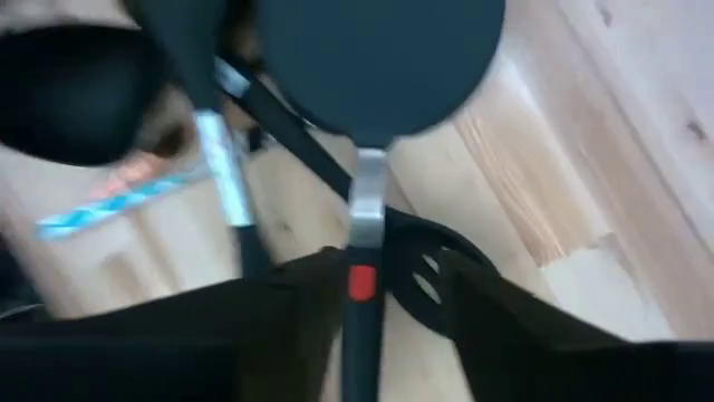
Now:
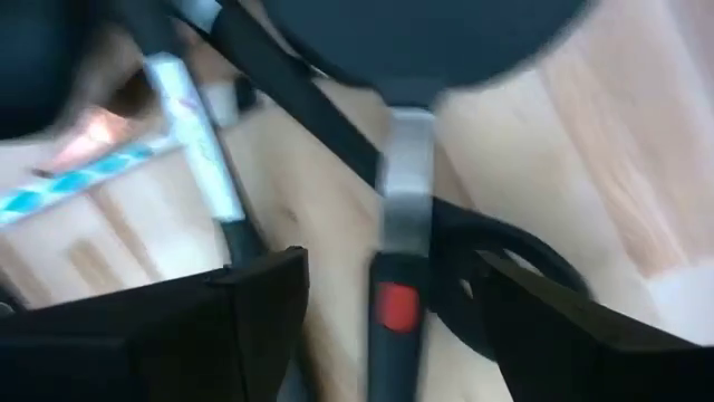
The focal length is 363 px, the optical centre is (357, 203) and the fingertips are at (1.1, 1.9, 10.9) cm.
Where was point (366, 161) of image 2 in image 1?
[342, 184]
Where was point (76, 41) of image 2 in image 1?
[144, 101]
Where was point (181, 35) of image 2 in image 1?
[219, 98]
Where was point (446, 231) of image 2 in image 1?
[395, 230]
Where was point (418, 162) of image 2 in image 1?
[376, 184]
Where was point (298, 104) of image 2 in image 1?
[296, 145]
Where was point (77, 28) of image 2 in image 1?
[146, 92]
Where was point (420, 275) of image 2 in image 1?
[377, 258]
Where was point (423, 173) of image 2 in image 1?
[380, 191]
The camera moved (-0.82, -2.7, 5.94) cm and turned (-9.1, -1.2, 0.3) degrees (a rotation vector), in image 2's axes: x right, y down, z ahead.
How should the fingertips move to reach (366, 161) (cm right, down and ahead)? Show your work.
In image 1: (342, 184)
Lens distortion: small
With the camera's turn undone = (342, 184) rotated by (9.1, 1.2, -0.3) degrees = (349, 125)
Parallax in y = 125 - 161 = -36 px
Pixels from centre = 125 - 203 = -78 px
Depth = (focal length * move down - pixels from centre * move ahead) / parallax = (363 * (-2.7) - (-78) * 5.94) / (-36) = (-980.1 - (-463.32)) / (-36) = -516.78 / (-36) = 14.4 cm
Right of the camera = (x - centre x) * depth / focal length = (366 - 357) * 14.4 / 363 = 0.4 cm
Down from the camera = (y - centre y) * depth / focal length = (161 - 203) * 14.4 / 363 = -1.7 cm
Offset = (right, down, depth) - fingertips = (0.4, -1.7, 14.4) - (1.1, 1.9, 10.9) = (-0.7, -3.6, 3.5) cm
Between the fingers? no
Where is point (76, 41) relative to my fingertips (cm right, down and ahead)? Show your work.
In image 1: (144, 101)
Lens distortion: small
With the camera's turn undone = (144, 101) rotated by (9.1, 1.2, -0.3) degrees = (141, 38)
Parallax in x = 141 - 76 = 65 px
Pixels from centre = 141 - 357 = -216 px
Depth = (focal length * move right - pixels from centre * move ahead) / parallax = (363 * (-0.82) - (-216) * 5.94) / 65 = (-297.66 - (-1283.04)) / 65 = 985.38 / 65 = 15.2 cm
Right of the camera = (x - centre x) * depth / focal length = (76 - 357) * 15.2 / 363 = -11.8 cm
Down from the camera = (y - centre y) * depth / focal length = (41 - 203) * 15.2 / 363 = -6.8 cm
Offset = (right, down, depth) - fingertips = (-11.8, -6.8, 15.2) - (1.1, 1.9, 10.9) = (-12.9, -8.7, 4.3) cm
Between the fingers? no
